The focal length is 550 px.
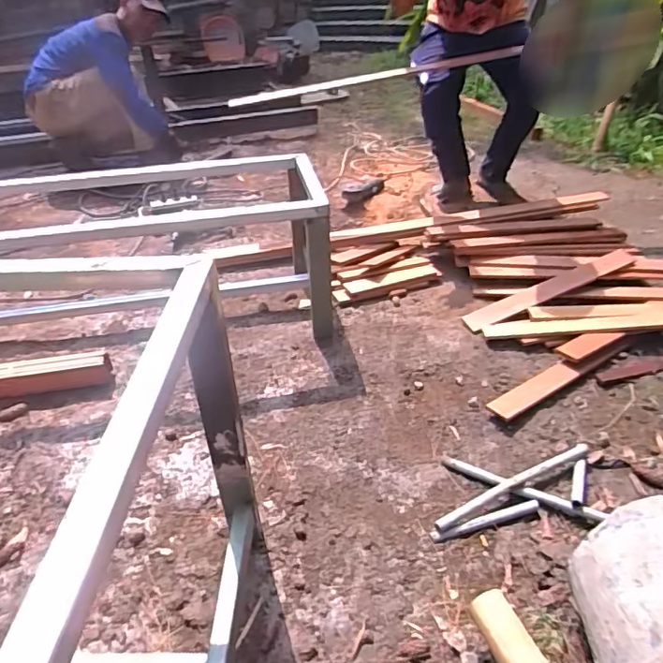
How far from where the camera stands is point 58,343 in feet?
5.225

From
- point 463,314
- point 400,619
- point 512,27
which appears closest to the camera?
point 400,619

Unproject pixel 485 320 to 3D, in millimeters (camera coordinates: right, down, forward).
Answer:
(445, -31, 1598)

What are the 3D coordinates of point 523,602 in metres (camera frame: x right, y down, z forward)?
(0.328, 0.463, 0.943)

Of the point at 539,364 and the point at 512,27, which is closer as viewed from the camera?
the point at 539,364

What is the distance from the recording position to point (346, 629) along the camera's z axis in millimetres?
925

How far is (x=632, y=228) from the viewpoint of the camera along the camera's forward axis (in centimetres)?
209.5

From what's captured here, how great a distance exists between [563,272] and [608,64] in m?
0.849

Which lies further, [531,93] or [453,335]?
[531,93]

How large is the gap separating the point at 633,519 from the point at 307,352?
2.991 ft

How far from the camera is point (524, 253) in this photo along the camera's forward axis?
1769 millimetres

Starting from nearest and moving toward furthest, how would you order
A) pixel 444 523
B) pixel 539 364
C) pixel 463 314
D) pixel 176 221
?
pixel 444 523, pixel 176 221, pixel 539 364, pixel 463 314

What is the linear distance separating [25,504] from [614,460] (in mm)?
1247

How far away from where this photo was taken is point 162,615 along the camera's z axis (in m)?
0.958

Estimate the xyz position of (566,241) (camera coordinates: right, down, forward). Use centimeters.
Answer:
(75.8, -29.2, 178.5)

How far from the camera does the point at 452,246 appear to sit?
181.2 cm

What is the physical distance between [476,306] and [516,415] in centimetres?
47.0

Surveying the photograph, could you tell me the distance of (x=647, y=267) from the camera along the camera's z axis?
1682 millimetres

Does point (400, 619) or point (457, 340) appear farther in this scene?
point (457, 340)

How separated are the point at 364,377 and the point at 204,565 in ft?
1.981

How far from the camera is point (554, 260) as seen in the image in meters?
1.742

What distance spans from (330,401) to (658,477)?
73.4 cm

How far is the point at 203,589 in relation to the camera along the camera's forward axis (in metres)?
0.986
